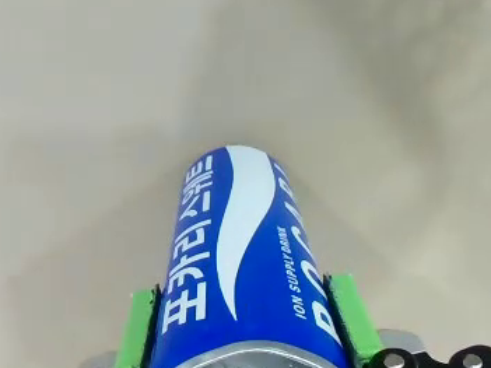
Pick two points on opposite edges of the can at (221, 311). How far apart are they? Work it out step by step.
Real size: about 4.3 cm
Endpoints: (158, 311), (329, 311)
Size in pixels = 329 - 158 = 171 px
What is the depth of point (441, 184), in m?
0.234
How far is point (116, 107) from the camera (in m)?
0.225
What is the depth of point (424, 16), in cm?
20.5
